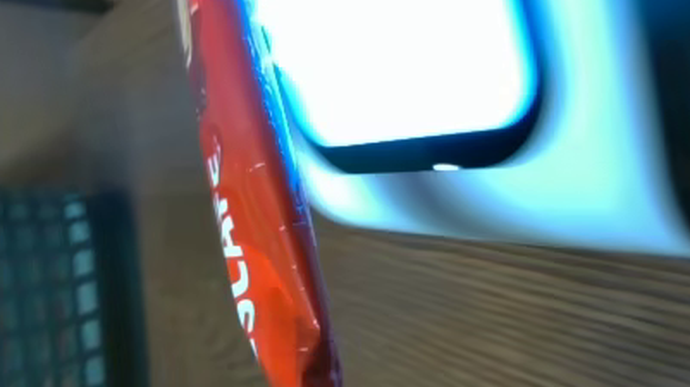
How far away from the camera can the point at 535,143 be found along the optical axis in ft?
0.273

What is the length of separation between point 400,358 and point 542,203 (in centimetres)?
13.7

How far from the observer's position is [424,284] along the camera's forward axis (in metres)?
0.196

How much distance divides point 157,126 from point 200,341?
6.58 inches

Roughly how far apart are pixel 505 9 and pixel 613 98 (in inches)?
0.75

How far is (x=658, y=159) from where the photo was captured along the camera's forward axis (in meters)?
0.080

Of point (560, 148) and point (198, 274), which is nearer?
point (560, 148)

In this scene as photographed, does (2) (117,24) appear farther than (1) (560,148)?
Yes

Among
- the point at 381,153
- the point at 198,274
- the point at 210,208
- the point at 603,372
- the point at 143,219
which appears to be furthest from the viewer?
the point at 143,219

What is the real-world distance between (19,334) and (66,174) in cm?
33.9

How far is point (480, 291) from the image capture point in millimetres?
175

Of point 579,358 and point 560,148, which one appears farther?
point 579,358

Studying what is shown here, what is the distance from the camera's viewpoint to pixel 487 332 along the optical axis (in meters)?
0.173

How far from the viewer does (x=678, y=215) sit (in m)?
0.086

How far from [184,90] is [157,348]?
9.19 inches

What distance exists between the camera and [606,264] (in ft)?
0.462

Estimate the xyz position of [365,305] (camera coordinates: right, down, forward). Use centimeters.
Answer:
(0.8, 4.6, 22.5)

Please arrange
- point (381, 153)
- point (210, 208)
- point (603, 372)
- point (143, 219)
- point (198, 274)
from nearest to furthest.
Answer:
point (381, 153)
point (603, 372)
point (210, 208)
point (198, 274)
point (143, 219)

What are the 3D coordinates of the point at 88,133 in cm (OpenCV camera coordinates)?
(-29.5, -6.9, 63.9)

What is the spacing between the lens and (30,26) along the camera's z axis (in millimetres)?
731

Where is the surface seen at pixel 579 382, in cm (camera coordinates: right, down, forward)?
(6.3, 5.1, 14.8)

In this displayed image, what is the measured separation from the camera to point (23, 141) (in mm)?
724

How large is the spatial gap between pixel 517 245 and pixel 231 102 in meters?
0.105
